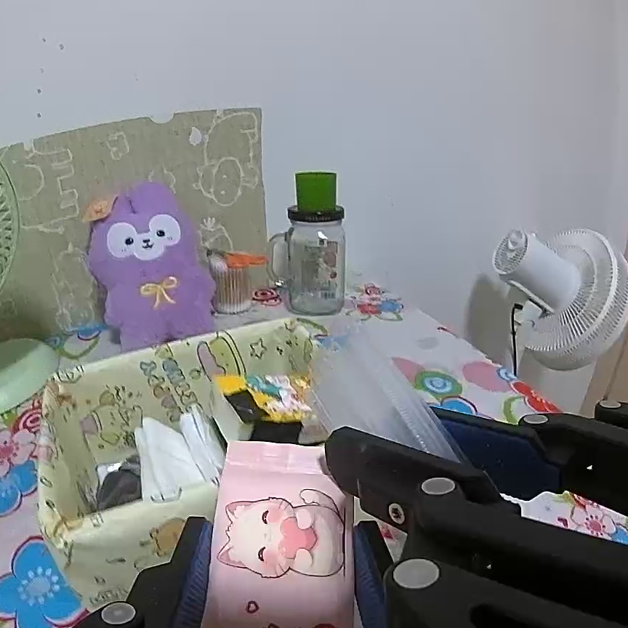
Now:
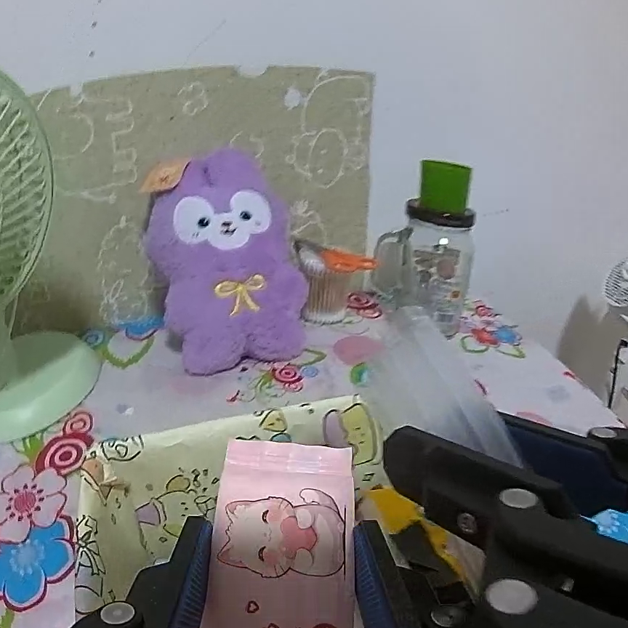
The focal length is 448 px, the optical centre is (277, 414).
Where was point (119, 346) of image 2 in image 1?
[73, 345]
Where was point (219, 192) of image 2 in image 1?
[140, 217]
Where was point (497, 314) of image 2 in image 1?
[384, 291]
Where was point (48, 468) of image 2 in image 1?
[22, 429]
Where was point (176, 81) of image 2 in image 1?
[104, 133]
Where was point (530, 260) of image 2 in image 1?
[421, 246]
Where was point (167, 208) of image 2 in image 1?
[102, 233]
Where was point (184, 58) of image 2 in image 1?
[109, 114]
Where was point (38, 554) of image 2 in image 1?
[16, 482]
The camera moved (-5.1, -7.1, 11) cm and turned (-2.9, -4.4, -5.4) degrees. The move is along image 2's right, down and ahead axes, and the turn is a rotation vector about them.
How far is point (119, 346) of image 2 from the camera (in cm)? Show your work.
In image 1: (73, 345)
Lens distortion: too large to triangulate
Depth ≈ 45.7 cm
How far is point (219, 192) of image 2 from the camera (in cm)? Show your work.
In image 1: (140, 217)
Lens distortion: too large to triangulate
Depth ≈ 38.4 cm
